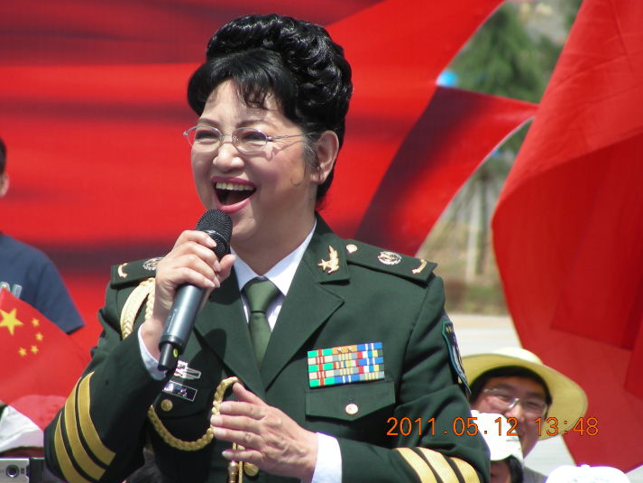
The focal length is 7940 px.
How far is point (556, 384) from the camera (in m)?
15.88
